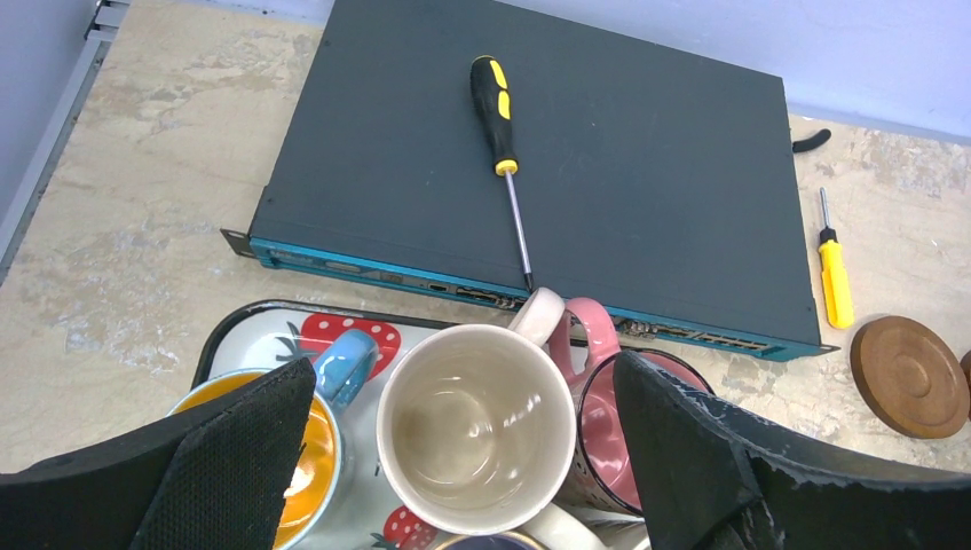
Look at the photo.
1. Against the orange-inside cup at <312, 481>, is the pink cup at <598, 486> positioned right or left in this shot?
Right.
2. To get to the pink cup at <598, 486> in this view, which way must the blue-handled cup at <345, 363> slide, left or right?
Right.
3. Which way in the image, up or down, should the robot move the blue-handled cup at <345, 363> to put it at the orange-inside cup at <312, 481>?
Down.
4. To get the pink cup at <598, 486> onto the blue-handled cup at <345, 363>, is the required image direction down or up?
Up.
5. Suppose the gripper extends 3cm forward. Do the fingertips end up short of the point level with the blue-handled cup at <345, 363>?
Yes.
